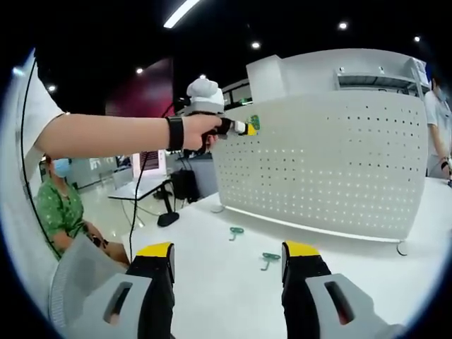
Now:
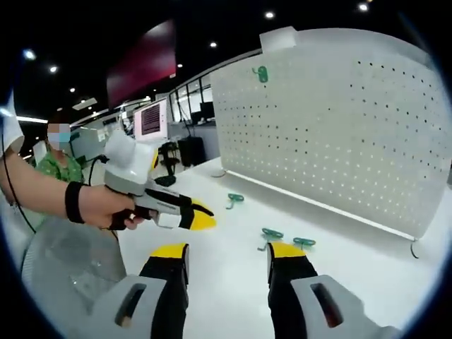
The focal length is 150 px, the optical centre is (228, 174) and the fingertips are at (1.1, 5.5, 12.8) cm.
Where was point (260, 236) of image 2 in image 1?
[261, 259]
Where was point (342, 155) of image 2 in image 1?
[334, 177]
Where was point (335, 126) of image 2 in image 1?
[324, 155]
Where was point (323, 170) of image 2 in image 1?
[318, 193]
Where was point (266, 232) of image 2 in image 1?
[266, 255]
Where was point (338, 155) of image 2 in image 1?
[330, 178]
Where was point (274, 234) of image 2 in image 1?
[273, 256]
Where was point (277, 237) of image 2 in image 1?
[276, 259]
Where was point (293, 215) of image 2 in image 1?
[289, 239]
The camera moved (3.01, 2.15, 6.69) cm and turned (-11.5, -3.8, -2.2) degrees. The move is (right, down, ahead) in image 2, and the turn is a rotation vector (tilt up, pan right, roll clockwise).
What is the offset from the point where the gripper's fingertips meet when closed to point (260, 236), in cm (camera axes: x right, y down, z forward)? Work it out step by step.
Same point in image 1: (261, 259)
Lens distortion: too large to triangulate
Estimated depth ~ 27.1 cm
Right of the camera ~ 6.4 cm
Down from the camera ~ 12.0 cm
From the fingertips = (right, down, depth) - fingertips = (6.4, 12.0, 27.1) - (1.1, 5.5, 12.8) = (5.3, 6.5, 14.3) cm
Between the fingers? no
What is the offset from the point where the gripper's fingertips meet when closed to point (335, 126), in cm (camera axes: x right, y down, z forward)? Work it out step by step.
Same point in image 1: (324, 155)
Lens distortion: too large to triangulate
Estimated depth ~ 22.9 cm
Right of the camera ~ 21.1 cm
Down from the camera ~ -9.5 cm
From the fingertips = (right, down, depth) - fingertips = (21.1, -9.5, 22.9) - (1.1, 5.5, 12.8) = (20.0, -15.0, 10.1) cm
Between the fingers? no
